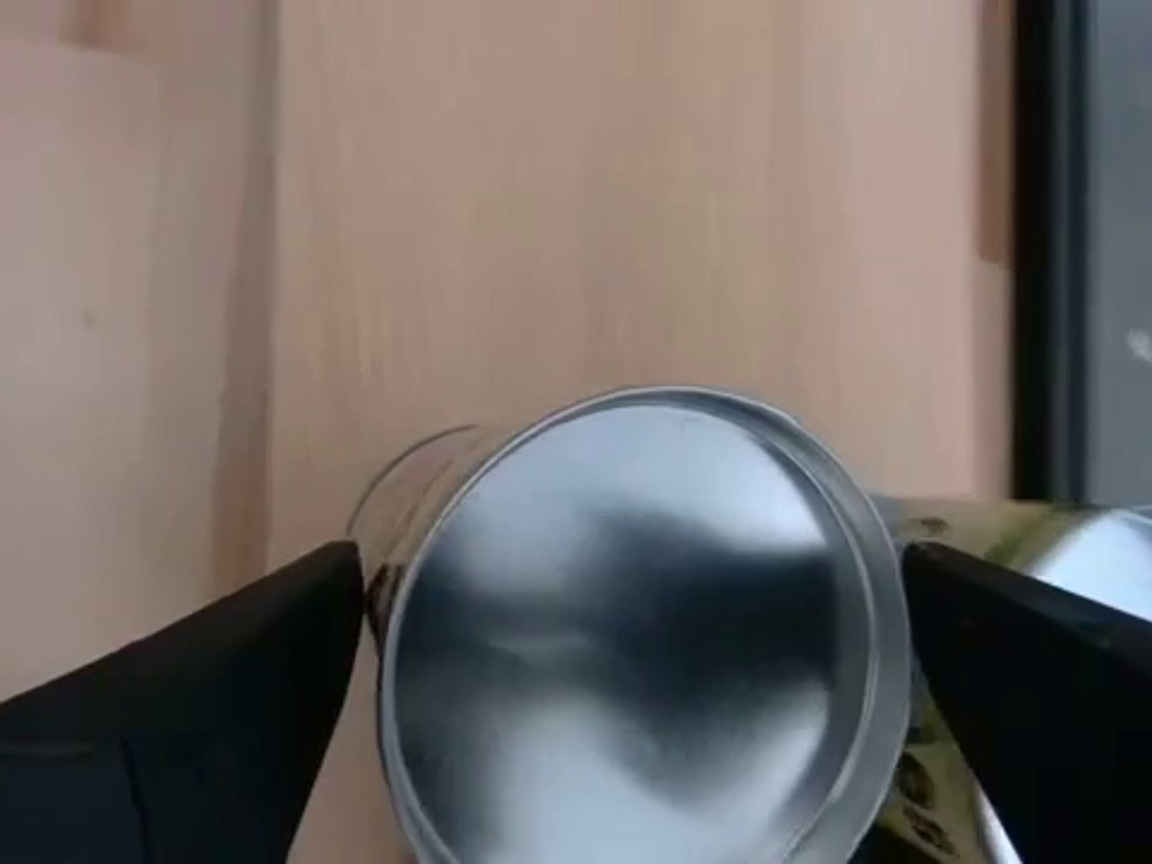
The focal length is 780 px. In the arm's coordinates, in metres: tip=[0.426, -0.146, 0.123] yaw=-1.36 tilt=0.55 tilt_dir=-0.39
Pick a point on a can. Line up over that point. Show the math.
Can: pixel (637, 608)
Going straight down, the gripper lands at: (646, 570)
Gap right in the picture ≈ -0.006 m
Gap up in the picture ≈ -0.004 m
Picture right, in the arm's axes = (cos(yaw), sin(yaw)) = (cos(-1.36), sin(-1.36)) = (0.209, -0.978)
Picture up, in the arm's axes = (-sin(yaw), cos(yaw)) = (0.978, 0.209)
Move = gap right × picture right + gap up × picture up = -0.006 × (0.209, -0.978) + (-0.004) × (0.978, 0.209) = (-0.005, 0.005) m
Target = tip + move = (0.426, -0.146) + (-0.005, 0.005) = (0.421, -0.141) m
Distance to move = √((-0.005)² + 0.005²) = 0.007 m
Lined up to begin with (within 0.02 m)? 0.007 < 0.02, so yes
